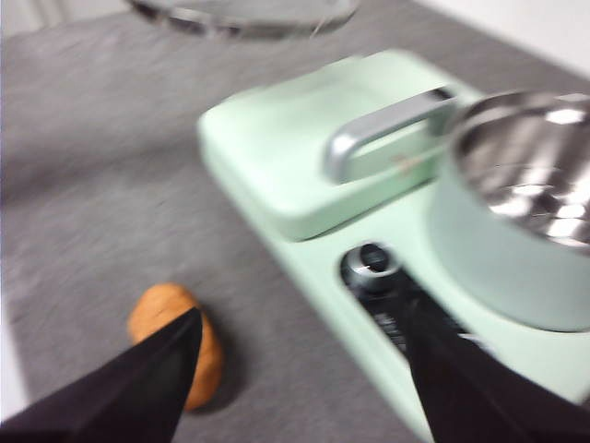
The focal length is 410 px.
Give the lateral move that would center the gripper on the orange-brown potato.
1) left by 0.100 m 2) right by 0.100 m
1) left by 0.100 m
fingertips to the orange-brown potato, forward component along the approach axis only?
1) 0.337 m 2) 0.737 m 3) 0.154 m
3) 0.154 m
